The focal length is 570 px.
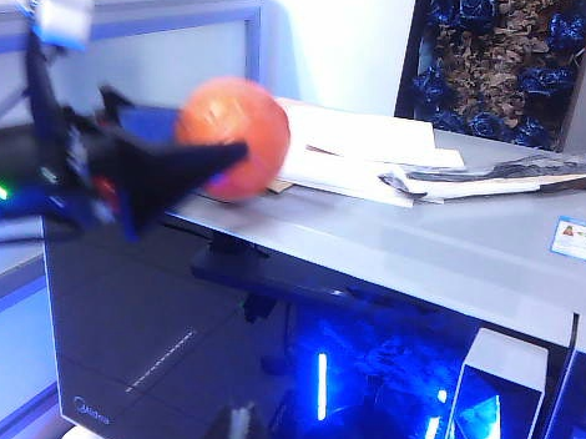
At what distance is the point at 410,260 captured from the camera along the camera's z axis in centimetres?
33.8

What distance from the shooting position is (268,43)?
96.4 cm

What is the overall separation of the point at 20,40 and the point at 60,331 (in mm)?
281

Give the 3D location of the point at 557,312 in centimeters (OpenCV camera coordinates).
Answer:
(13.8, 4.8, 30.0)

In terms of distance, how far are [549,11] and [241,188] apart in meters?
0.52

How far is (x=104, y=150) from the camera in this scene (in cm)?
28.3

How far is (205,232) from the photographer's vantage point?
1.194ft

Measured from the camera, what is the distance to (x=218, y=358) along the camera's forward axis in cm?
39.5

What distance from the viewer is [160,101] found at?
29.81 inches

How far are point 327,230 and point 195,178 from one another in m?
0.09

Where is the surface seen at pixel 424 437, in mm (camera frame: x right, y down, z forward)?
(75, 123, 330)

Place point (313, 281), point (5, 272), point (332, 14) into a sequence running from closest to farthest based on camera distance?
point (313, 281)
point (5, 272)
point (332, 14)

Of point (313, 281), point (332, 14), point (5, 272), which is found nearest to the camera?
point (313, 281)

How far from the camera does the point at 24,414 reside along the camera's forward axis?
672 millimetres

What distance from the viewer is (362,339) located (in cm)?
33.1

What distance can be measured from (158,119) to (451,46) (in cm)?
48.1

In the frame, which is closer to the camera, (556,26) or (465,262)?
(465,262)

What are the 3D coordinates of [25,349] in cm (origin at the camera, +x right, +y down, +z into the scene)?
(-30.5, 14.8, 65.8)

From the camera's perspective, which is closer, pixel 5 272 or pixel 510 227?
pixel 510 227

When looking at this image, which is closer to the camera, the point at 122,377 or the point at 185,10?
the point at 122,377

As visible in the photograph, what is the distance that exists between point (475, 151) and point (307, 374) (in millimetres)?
282

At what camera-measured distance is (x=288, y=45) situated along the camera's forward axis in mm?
950

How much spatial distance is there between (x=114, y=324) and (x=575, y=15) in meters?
0.61
